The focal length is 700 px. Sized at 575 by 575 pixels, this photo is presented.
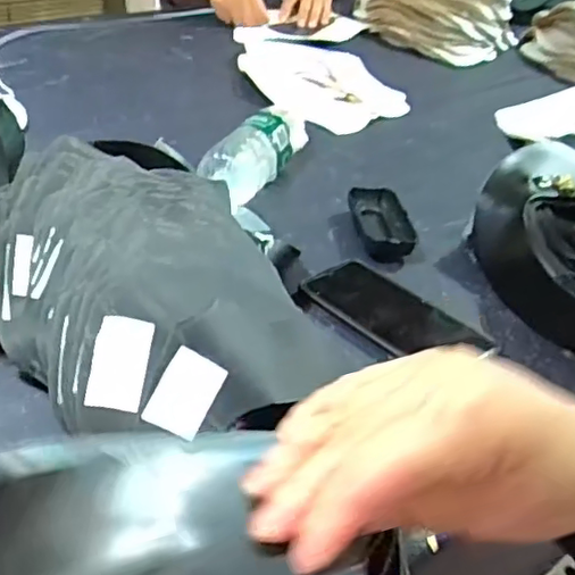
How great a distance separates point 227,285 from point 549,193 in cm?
35.4

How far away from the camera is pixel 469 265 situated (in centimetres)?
68.7

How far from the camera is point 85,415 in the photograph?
38.7 cm

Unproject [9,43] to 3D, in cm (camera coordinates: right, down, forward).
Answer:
(-39.8, -34.9, 99.2)

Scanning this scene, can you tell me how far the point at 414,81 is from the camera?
1.107 metres

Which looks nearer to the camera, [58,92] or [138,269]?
[138,269]

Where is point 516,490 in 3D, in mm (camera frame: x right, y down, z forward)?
(69, 61, 213)

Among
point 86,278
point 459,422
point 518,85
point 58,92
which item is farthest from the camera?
point 518,85

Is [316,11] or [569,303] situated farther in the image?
[316,11]

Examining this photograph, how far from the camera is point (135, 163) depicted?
575mm

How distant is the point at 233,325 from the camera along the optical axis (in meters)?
0.421

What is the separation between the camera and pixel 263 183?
2.416 ft

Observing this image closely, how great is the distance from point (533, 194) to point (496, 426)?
19.77 inches

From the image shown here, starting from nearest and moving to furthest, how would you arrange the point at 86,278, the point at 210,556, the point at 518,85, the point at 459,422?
the point at 459,422 → the point at 210,556 → the point at 86,278 → the point at 518,85

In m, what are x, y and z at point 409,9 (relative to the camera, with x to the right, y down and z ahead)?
(0.215, -0.489, 1.234)

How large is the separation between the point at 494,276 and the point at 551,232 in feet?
0.247

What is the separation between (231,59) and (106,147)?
574mm

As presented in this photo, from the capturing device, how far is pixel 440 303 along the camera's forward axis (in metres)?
0.604

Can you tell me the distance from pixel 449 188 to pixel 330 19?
0.623m

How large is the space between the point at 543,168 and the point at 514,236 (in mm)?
111

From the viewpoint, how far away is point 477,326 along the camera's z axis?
585 millimetres

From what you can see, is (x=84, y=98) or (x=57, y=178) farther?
(x=84, y=98)

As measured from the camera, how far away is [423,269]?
674 mm
